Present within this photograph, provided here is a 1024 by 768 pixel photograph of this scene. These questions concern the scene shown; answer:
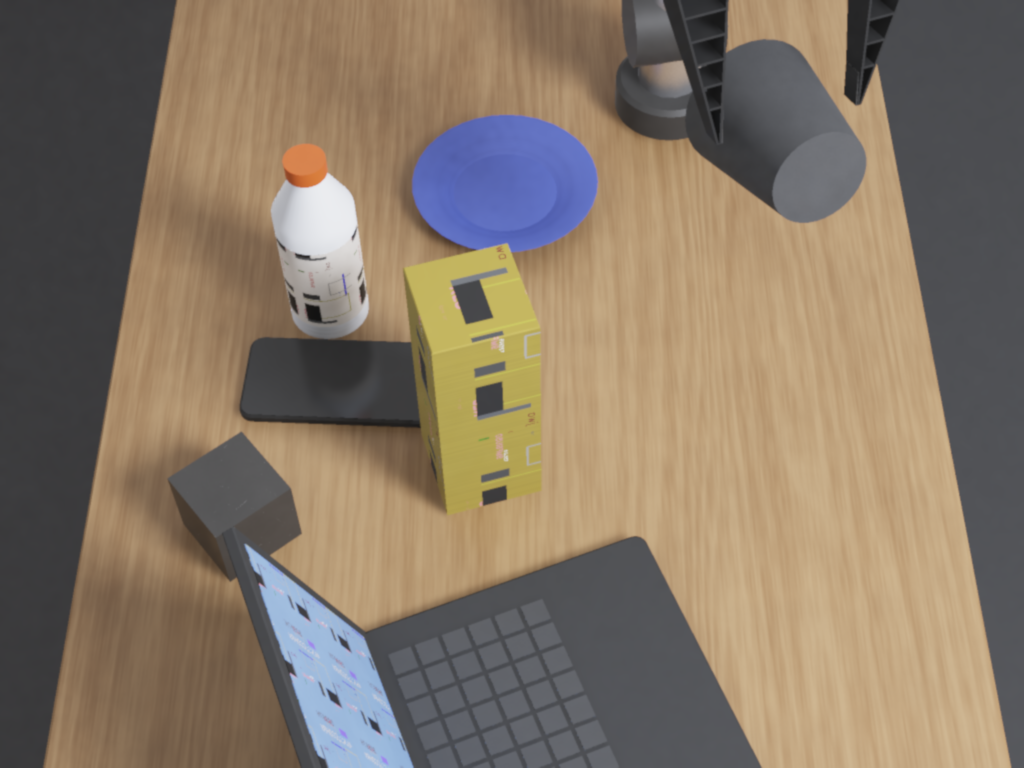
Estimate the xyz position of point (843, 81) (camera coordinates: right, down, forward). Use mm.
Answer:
(287, -262, 1410)

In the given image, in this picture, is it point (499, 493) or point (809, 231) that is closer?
point (499, 493)

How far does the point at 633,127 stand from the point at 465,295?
0.398 metres

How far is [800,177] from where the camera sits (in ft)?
3.213

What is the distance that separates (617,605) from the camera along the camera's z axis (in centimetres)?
110.5

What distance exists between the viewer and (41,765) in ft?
5.992

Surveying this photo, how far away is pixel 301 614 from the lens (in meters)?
0.975

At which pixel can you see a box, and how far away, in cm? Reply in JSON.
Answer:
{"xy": [476, 376], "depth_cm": 103.7}

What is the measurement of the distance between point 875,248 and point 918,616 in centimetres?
32.8

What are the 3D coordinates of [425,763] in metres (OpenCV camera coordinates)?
(-0.055, 0.243, 1.041)

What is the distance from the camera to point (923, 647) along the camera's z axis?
3.594ft

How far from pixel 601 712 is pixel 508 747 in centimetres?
6.5

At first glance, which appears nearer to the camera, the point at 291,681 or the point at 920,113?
the point at 291,681

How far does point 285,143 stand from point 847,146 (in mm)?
565

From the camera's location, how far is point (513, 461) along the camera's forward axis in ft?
3.708

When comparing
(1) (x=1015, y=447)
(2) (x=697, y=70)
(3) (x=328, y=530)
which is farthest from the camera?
(1) (x=1015, y=447)

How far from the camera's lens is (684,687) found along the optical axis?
1069 millimetres

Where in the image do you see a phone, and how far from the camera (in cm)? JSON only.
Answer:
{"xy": [330, 382], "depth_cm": 122.2}

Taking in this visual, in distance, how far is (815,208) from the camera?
999mm
